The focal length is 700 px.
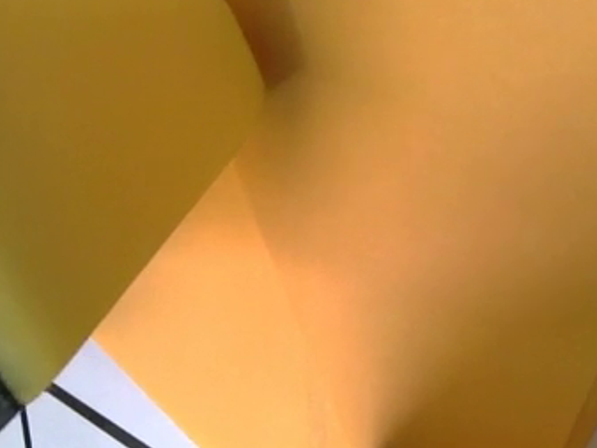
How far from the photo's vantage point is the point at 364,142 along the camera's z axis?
0.084 metres

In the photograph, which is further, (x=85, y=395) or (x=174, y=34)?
(x=85, y=395)

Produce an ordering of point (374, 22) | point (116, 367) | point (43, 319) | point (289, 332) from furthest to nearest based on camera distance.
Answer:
point (116, 367) > point (289, 332) > point (374, 22) > point (43, 319)

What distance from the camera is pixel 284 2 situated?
0.086 m

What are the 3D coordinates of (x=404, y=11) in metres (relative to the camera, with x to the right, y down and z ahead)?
(0.012, -0.023, 0.075)

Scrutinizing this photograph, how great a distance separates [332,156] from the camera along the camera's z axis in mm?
88

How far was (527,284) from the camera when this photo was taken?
0.238ft

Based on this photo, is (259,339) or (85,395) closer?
(259,339)

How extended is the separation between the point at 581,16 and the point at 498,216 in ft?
0.071

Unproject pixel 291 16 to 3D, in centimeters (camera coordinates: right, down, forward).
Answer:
(-0.1, -2.5, 8.6)

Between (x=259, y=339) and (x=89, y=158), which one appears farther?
(x=259, y=339)

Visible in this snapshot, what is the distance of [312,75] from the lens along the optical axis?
86 mm

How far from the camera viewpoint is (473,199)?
7.5 cm

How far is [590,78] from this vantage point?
0.063m

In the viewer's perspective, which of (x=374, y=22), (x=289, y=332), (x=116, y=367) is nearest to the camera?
(x=374, y=22)

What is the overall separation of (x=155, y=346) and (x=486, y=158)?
77mm

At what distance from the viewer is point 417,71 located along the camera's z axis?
7.6 cm

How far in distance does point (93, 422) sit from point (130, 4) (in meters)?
0.111

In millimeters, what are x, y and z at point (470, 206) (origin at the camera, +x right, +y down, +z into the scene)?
(19, -2, 75)

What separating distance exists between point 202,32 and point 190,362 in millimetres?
64

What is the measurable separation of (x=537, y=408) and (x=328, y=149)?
0.129 feet

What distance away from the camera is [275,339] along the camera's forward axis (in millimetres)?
104

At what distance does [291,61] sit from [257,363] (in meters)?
0.047
